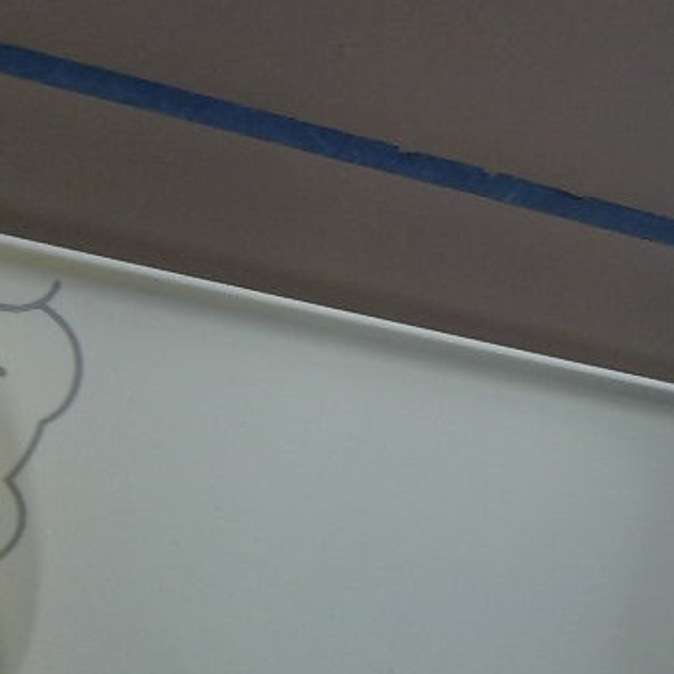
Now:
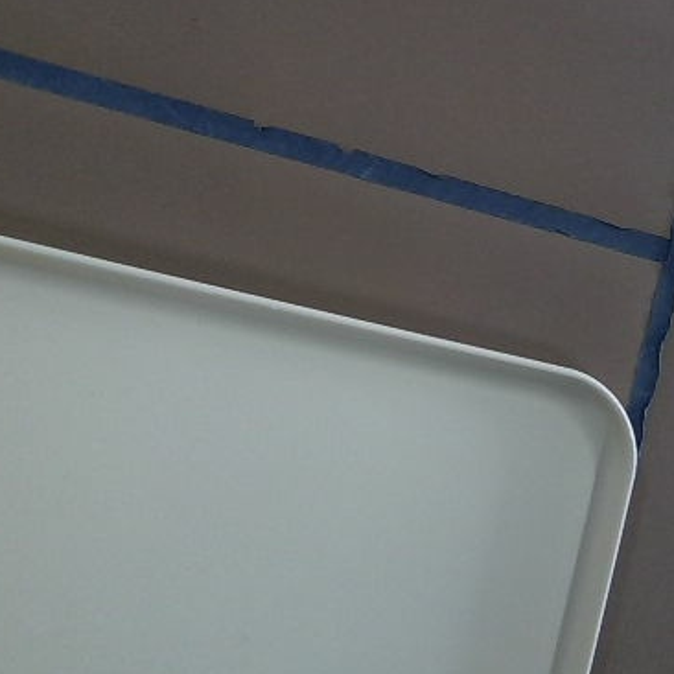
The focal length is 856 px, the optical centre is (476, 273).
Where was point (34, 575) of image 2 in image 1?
[190, 606]
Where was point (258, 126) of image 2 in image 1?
[402, 151]
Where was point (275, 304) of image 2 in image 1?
[423, 333]
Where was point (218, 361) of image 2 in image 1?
[366, 390]
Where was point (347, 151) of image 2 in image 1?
[490, 175]
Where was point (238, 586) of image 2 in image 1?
[388, 616]
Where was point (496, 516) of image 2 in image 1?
[643, 544]
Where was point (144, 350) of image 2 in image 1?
[294, 380]
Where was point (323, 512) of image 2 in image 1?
[471, 541]
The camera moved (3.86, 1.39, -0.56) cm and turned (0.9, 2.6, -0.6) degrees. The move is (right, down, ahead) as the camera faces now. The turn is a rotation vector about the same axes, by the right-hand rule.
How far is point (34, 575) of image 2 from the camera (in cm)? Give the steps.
Same point in image 1: (190, 606)
Lens distortion: small
Without the rotation = (190, 606) rotated by (-0.9, -2.6, 0.6) degrees = (141, 624)
Disparity in x = 141 - 34 = 107 px
Pixels from centre = 141 - 476 = -335 px
Depth = (focal length · move right - pixels from centre · move ahead) / disparity = (856 · 3.86 - (-335) · (-0.56)) / 107 = (3304.16 - 187.6) / 107 = 3116.56 / 107 = 29.1 cm
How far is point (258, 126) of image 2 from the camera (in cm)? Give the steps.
Same point in image 1: (402, 151)
Lens distortion: small
Without the rotation = (402, 151) rotated by (-0.9, -2.6, 0.6) degrees = (364, 163)
Disparity in x = 364 - 258 = 106 px
Pixels from centre = 364 - 476 = -112 px
Depth = (focal length · move right - pixels from centre · move ahead) / disparity = (856 · 3.86 - (-112) · (-0.56)) / 106 = (3304.16 - 62.72) / 106 = 3241.44 / 106 = 30.6 cm
